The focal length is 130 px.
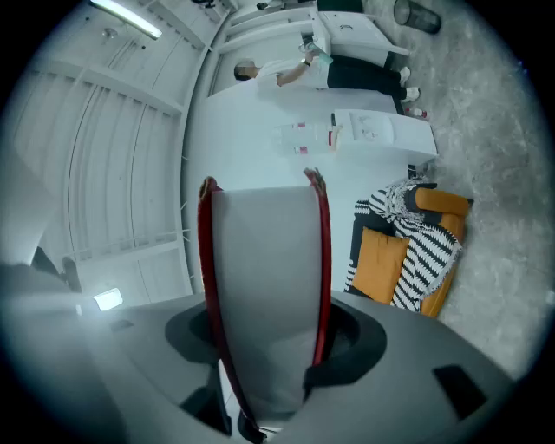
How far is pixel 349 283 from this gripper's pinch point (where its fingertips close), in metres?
1.182

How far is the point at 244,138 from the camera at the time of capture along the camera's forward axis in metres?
1.108

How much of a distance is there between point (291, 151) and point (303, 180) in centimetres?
25.4

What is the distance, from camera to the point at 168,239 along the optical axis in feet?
4.276

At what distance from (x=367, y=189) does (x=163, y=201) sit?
2.075m

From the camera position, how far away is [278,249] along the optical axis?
0.071 meters

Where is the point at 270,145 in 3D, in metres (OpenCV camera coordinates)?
(-0.057, -0.678, 1.056)

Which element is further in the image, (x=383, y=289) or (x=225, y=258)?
(x=383, y=289)

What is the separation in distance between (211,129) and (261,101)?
2.080ft

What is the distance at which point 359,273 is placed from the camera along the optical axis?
2.788 ft

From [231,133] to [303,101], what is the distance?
0.745 meters

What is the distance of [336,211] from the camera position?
0.991 meters

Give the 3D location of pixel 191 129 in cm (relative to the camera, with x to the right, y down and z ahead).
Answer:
(-109.2, -117.2, 127.4)

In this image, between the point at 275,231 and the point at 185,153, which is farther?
the point at 185,153

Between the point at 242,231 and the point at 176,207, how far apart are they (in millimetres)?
1689

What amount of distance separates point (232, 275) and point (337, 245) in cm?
110.0

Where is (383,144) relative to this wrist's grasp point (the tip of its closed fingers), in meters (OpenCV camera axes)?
(0.683, -0.548, 0.516)

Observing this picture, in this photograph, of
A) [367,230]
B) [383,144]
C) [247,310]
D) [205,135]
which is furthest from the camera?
[205,135]

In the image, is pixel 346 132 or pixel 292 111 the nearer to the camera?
pixel 346 132

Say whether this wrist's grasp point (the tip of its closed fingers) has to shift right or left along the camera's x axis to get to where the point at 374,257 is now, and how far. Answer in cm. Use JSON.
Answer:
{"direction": "right", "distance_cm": 64.8}

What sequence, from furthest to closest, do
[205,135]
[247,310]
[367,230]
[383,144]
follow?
[205,135], [367,230], [383,144], [247,310]

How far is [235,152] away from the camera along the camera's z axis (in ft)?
3.785

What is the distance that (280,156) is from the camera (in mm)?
1050

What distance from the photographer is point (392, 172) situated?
810 mm

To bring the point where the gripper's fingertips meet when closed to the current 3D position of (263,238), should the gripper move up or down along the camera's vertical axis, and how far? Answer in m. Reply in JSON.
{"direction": "up", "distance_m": 0.044}

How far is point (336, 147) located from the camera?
30.88 inches

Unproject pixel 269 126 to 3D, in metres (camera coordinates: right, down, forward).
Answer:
(-0.074, -0.870, 1.030)
